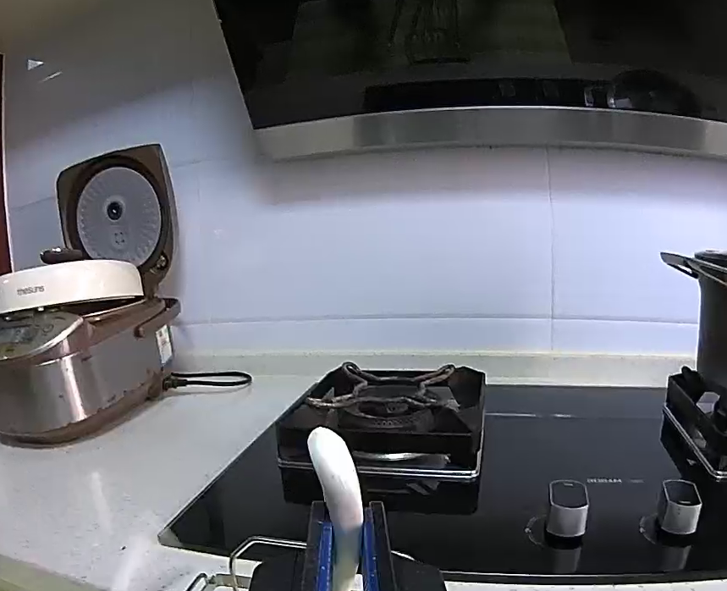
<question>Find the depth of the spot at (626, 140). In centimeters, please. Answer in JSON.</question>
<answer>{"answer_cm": 67.2}</answer>
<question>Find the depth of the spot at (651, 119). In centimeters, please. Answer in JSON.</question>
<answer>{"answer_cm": 63.6}</answer>
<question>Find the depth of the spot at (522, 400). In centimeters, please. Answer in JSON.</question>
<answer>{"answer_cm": 70.4}</answer>
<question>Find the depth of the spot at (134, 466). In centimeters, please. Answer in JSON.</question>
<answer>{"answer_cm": 56.8}</answer>
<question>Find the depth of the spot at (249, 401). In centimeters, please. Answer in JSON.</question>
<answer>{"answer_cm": 78.3}</answer>
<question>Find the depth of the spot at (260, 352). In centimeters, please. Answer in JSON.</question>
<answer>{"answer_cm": 93.8}</answer>
